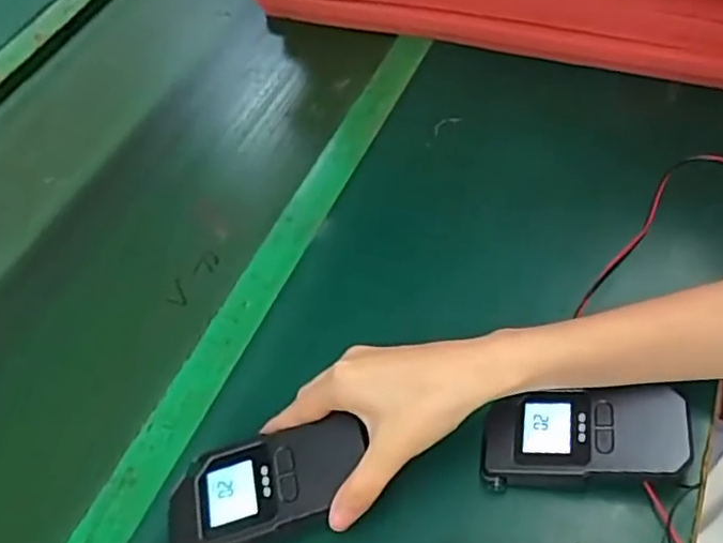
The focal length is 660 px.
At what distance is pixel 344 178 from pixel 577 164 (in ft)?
0.647

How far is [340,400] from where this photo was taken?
372mm

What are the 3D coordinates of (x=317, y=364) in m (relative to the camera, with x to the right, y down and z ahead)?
(-0.027, 0.064, 0.466)

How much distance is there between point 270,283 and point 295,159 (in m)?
0.147

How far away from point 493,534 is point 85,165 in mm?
465

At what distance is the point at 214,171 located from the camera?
0.615m

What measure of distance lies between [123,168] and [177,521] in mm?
330

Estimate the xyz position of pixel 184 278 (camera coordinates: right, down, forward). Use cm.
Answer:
(-13.0, 0.5, 53.6)

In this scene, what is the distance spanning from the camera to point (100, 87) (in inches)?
26.27

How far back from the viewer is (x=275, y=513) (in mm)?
376

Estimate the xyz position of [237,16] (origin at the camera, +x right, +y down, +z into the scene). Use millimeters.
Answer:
(-125, -270, 729)

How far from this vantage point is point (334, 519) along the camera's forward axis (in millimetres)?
362

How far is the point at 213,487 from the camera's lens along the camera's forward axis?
15.65 inches

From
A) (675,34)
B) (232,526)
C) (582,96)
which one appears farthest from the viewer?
(582,96)

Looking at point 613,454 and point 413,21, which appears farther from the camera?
point 413,21

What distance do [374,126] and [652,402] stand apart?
32.5 centimetres

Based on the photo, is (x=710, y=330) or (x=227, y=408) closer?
(x=710, y=330)

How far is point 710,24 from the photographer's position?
47.4cm

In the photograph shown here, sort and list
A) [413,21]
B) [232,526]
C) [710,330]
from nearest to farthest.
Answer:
[710,330]
[232,526]
[413,21]

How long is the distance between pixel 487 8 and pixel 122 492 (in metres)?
0.469

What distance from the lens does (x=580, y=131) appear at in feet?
1.805

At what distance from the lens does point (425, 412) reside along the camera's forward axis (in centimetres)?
35.3

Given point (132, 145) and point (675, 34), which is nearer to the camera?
point (675, 34)
